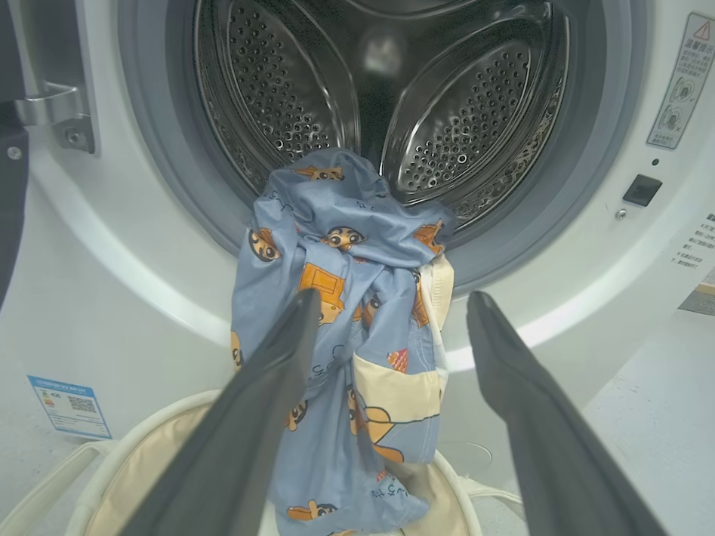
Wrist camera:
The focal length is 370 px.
Let me know the depth of the surface at (x=690, y=254). Report lengths in meters.

approximately 0.271 m

How much further from the camera does the surface at (x=393, y=456) appear to be than the surface at (x=131, y=118)? Report lengths in meters.

approximately 0.041 m

How far off is the surface at (x=691, y=221) from whoever took this picture? Report lengths in meters.

approximately 0.254 m

Which is farther out, the surface at (x=519, y=408) or the surface at (x=4, y=431)?

the surface at (x=4, y=431)

